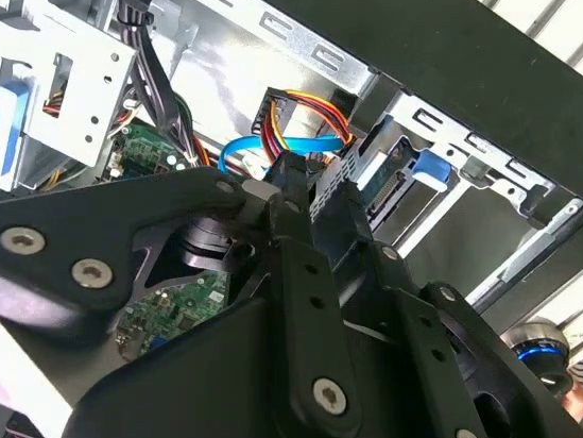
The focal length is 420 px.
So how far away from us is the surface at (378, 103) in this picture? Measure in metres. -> Roughly 0.165 metres
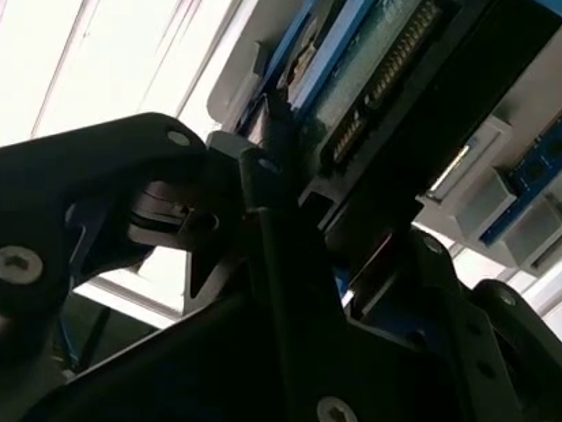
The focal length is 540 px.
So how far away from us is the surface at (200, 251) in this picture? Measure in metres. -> Roughly 0.110 metres
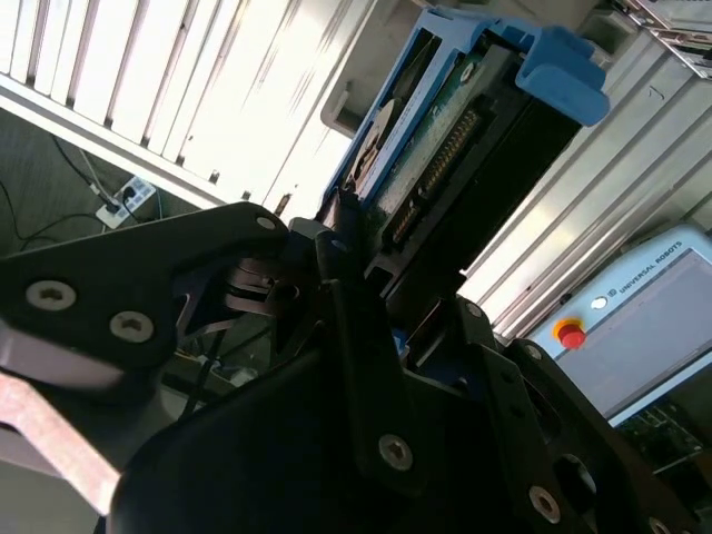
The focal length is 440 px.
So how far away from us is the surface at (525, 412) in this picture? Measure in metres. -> Roughly 0.088 metres
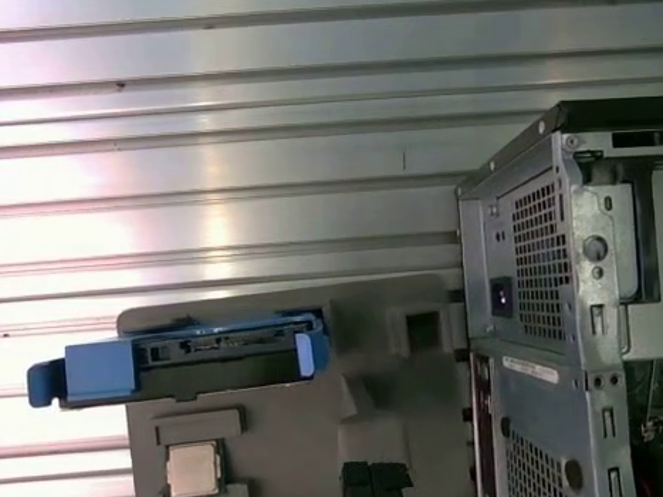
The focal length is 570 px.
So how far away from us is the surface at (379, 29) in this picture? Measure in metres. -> Roughly 0.394 metres
